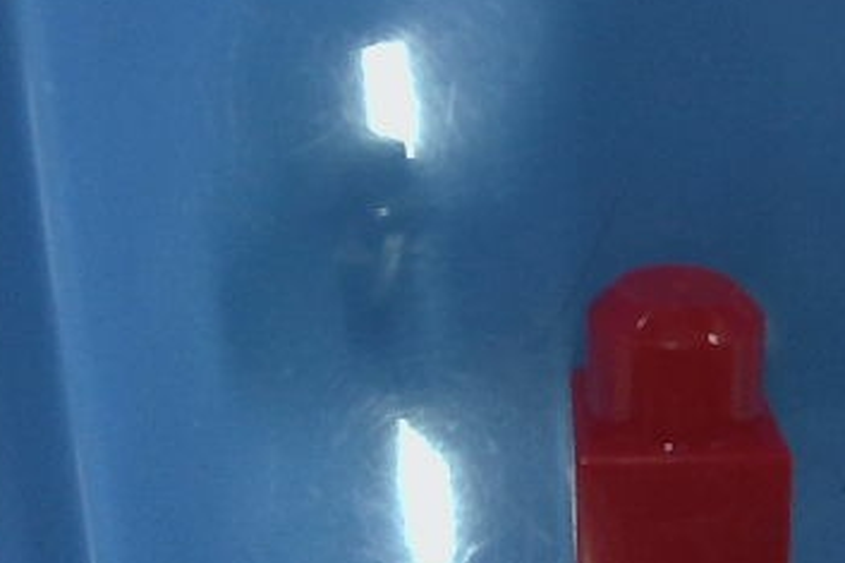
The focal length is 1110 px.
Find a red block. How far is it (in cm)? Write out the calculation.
Pixel: (685, 463)
Edge pixels: (577, 477), (790, 471)
Span in pixels = √((790 − 577)² + (477 − 471)²) = 213 px
True span ≈ 3.0 cm
Distance from the camera = focal length × true span ÷ span in pixels = 1110 × 3.0 ÷ 213 = 15.6 cm
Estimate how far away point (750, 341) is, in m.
0.164
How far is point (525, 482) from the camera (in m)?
0.193
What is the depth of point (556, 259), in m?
0.181
